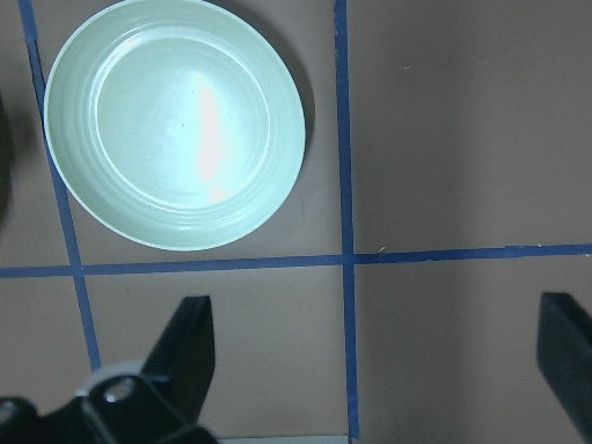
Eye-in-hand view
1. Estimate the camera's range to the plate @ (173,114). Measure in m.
0.430 m, roughly.
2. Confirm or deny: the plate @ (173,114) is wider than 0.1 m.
yes
